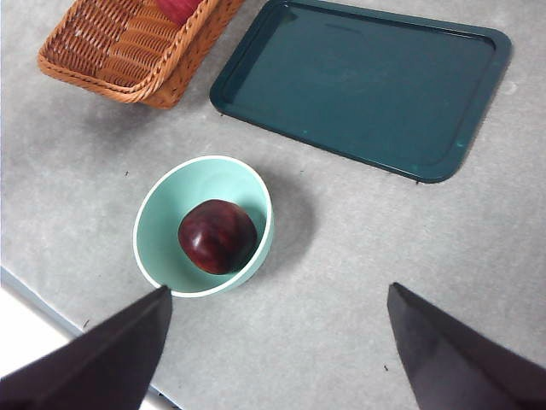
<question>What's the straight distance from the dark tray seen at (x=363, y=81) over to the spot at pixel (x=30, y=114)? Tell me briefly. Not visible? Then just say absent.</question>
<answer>Straight-line distance, the dark tray seen at (x=363, y=81) to the spot at pixel (x=30, y=114): 16.9 inches.</answer>
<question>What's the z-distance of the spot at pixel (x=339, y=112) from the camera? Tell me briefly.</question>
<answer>The distance between the lens and the spot at pixel (x=339, y=112) is 14.6 inches.</answer>
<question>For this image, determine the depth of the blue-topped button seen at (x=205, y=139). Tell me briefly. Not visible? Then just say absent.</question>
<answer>absent</answer>
